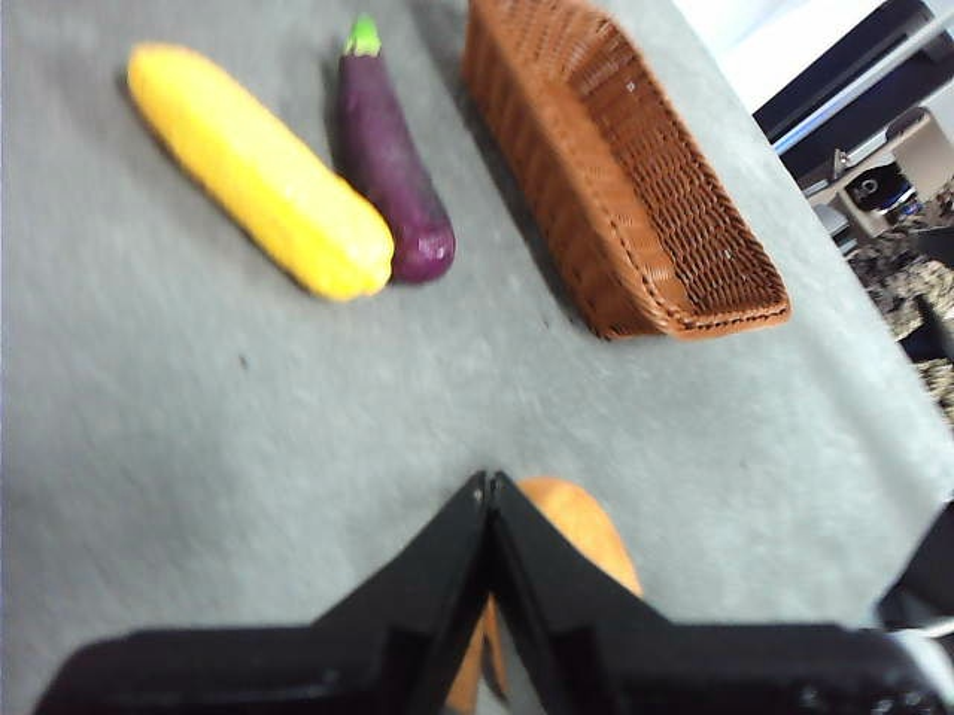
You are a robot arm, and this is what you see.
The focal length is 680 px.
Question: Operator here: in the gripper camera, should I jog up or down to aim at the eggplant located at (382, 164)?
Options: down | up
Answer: up

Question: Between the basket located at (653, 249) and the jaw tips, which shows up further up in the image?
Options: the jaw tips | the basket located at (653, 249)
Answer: the basket located at (653, 249)

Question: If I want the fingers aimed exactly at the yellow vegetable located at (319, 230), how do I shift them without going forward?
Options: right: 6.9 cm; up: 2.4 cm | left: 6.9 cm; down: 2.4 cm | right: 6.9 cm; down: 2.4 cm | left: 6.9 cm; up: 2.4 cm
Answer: left: 6.9 cm; up: 2.4 cm

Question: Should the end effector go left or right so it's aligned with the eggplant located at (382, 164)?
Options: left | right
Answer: left

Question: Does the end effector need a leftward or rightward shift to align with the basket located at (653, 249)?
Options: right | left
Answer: right

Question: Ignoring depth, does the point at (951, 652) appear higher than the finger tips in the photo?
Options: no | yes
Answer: no

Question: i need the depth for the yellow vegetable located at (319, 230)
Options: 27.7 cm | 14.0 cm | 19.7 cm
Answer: 27.7 cm

